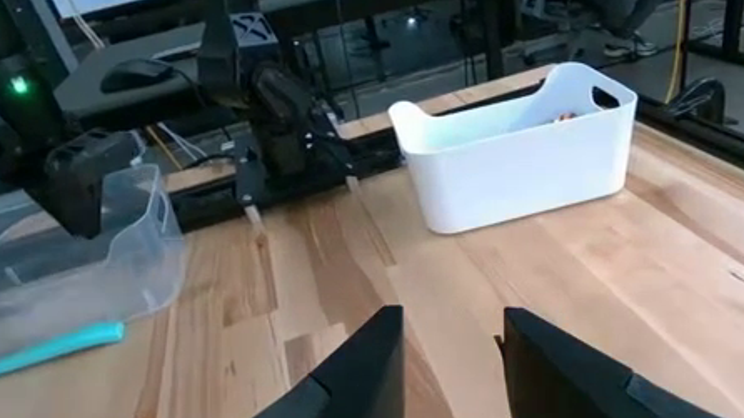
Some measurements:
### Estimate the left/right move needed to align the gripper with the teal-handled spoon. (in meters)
left 0.247

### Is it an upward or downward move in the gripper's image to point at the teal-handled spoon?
down

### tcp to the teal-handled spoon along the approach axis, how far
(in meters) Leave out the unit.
0.265

